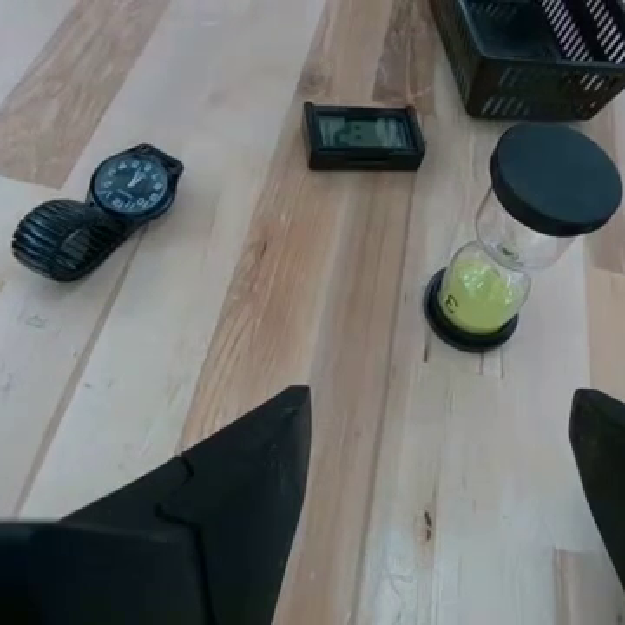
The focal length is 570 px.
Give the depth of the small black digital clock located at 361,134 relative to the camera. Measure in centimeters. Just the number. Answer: 30.3
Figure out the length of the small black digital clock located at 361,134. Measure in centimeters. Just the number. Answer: 6.2
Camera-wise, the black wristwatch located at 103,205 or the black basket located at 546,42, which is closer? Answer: black wristwatch
